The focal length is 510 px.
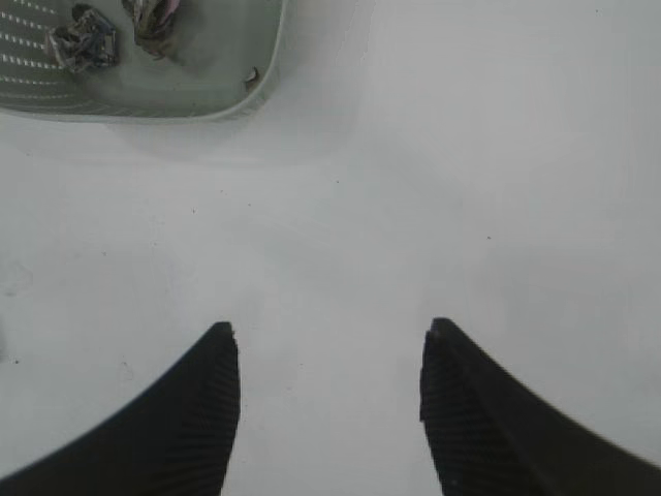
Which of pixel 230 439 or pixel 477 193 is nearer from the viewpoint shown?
pixel 230 439

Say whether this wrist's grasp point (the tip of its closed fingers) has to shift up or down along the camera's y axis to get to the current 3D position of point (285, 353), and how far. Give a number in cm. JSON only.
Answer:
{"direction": "down", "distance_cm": 5.4}

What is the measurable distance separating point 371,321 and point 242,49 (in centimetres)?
18.4

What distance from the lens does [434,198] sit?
12.33 inches

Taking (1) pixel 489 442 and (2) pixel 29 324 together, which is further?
(2) pixel 29 324

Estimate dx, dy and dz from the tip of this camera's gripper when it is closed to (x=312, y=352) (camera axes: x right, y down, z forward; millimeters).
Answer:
(-12, 53, 201)

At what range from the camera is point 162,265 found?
317 mm

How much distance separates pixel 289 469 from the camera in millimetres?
330

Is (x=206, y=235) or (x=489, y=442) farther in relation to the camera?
(x=206, y=235)

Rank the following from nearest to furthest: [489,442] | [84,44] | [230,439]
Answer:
[489,442] < [230,439] < [84,44]

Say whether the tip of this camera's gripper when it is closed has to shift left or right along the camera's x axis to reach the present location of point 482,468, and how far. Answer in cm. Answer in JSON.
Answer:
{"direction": "right", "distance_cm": 2.5}

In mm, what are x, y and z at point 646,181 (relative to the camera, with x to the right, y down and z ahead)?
(190, -29, 311)

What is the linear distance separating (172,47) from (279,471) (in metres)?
0.27

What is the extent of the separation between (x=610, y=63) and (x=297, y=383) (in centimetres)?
27.3

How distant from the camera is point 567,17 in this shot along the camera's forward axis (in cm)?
30.1

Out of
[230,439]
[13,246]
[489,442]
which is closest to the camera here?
[489,442]

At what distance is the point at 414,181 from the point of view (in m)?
0.31

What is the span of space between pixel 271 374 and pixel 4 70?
0.22m

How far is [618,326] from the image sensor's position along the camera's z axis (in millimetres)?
320

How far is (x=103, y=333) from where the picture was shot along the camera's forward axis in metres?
0.32

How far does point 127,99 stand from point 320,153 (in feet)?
0.39

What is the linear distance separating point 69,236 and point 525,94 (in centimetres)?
29.1

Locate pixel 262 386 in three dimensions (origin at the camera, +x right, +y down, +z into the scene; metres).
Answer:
(-0.045, 0.101, 0.324)

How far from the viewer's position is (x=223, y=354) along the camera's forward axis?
101 millimetres

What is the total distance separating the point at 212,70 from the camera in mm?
305

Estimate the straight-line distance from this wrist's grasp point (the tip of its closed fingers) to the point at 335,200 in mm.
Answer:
197

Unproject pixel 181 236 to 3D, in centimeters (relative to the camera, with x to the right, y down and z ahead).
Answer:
(-9.4, 0.5, 31.5)
